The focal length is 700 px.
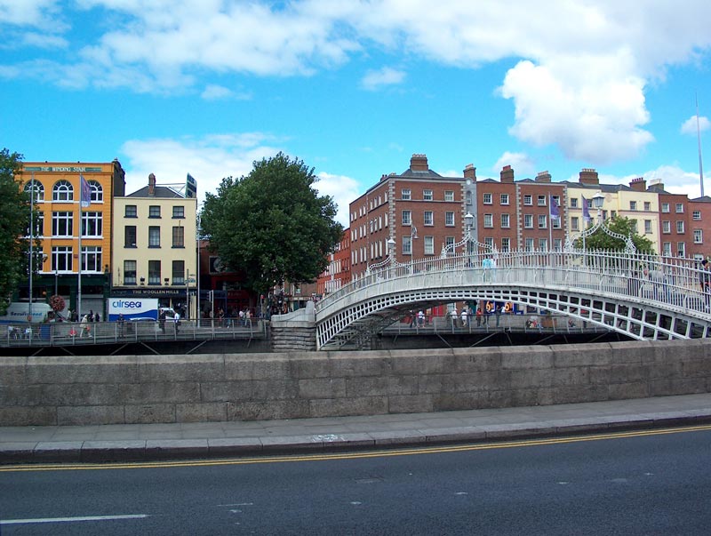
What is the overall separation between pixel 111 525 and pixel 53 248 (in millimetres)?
58986

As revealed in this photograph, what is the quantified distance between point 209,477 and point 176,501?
1173 mm

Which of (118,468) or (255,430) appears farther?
(255,430)

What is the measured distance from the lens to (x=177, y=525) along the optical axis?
6.71 meters

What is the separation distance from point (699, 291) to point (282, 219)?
135 ft

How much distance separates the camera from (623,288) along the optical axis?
21781 millimetres

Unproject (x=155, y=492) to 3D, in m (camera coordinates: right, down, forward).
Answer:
(-2.27, 2.55, 8.02)

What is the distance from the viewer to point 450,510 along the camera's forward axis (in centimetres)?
718

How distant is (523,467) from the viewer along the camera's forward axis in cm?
915

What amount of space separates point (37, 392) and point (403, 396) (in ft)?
19.7

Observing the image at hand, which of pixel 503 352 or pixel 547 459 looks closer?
pixel 547 459

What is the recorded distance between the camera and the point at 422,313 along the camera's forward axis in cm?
6306

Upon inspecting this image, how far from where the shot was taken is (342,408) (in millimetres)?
12031

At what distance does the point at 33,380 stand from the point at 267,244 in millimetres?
46434

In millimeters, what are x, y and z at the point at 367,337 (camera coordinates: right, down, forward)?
(806, 4654, 47250)

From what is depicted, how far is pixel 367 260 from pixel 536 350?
211 ft

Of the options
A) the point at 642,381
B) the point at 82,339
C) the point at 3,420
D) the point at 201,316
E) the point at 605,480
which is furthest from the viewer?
the point at 201,316

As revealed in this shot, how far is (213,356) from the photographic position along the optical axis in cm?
1178

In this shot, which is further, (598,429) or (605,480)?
(598,429)

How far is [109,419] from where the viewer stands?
1130cm

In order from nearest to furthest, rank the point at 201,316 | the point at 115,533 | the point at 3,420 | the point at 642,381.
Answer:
1. the point at 115,533
2. the point at 3,420
3. the point at 642,381
4. the point at 201,316

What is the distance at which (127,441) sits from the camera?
1016cm

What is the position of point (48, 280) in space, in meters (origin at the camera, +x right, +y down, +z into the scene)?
(-25.98, 1.05, 59.53)
